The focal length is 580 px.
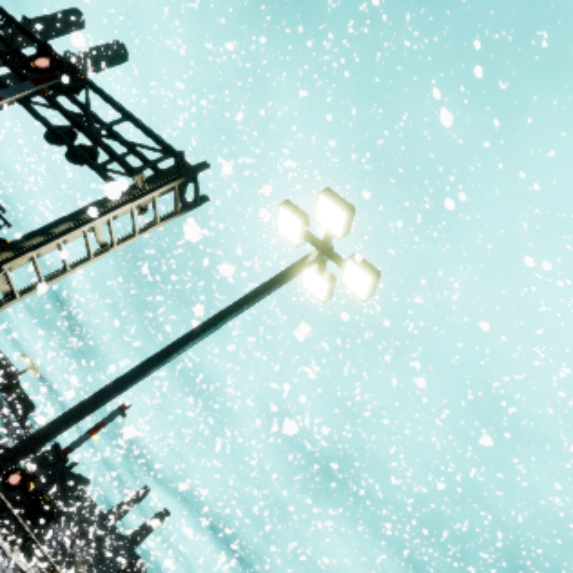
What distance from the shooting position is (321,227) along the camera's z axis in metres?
9.78

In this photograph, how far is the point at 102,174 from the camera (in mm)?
11865

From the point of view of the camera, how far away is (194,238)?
4.49 metres

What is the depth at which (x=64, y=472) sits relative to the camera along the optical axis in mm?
17082

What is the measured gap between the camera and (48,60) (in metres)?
12.1

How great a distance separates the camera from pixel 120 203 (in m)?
10.3

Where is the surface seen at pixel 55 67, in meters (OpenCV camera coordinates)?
(-4.49, -4.13, 12.00)

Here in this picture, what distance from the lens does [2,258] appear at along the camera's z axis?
9187 millimetres

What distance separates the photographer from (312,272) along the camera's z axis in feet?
38.3

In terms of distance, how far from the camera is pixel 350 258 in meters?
10.6
